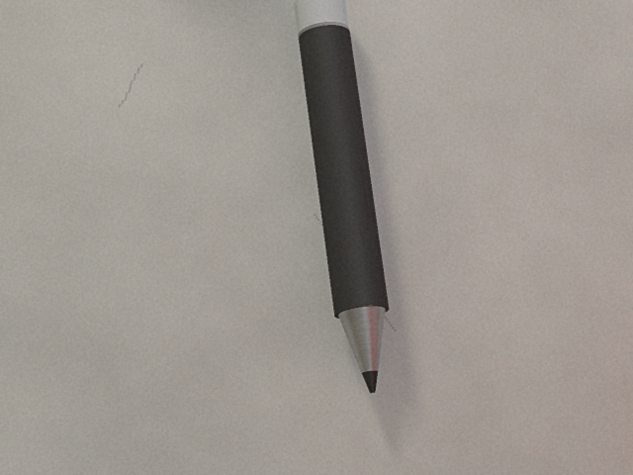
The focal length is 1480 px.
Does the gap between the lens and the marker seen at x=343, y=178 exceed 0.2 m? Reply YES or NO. YES
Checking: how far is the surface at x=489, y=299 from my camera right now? roughly 0.420 m
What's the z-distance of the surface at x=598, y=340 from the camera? roughly 0.420 m
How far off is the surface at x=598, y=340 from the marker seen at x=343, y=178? roughly 0.086 m
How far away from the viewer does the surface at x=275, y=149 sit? roughly 0.428 m
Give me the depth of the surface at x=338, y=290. roughly 0.405 m
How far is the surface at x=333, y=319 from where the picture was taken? roughly 0.415 m
